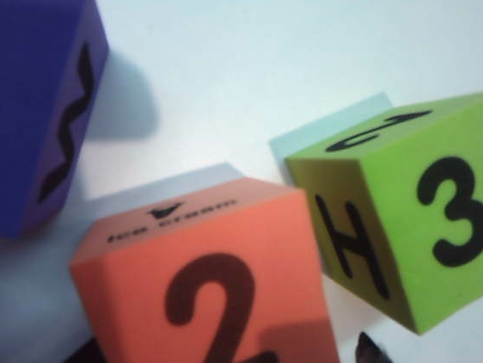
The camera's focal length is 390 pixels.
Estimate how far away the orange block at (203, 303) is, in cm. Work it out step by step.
True size ~ 4.8 cm
Edges: (92, 326), (320, 280)
Size in the image = sqrt((320 - 92)**2 + (326 - 280)**2) = 233 px
Distance = focal length * true size / size in the image = 390 * 4.8 / 233 = 8.0 cm
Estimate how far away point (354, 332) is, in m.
0.153
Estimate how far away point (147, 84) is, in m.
0.120
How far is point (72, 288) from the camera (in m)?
0.119
